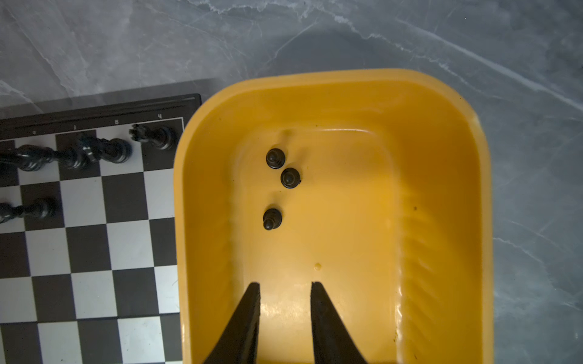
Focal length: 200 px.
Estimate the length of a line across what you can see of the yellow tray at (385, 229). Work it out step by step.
Real span ~ 16.2 cm
Edges: (175, 218), (490, 216)
Span in the image = sqrt((490 - 175)**2 + (218 - 216)**2) = 315 px
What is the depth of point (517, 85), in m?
0.159
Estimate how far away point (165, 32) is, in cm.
17.6
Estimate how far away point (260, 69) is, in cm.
17.2
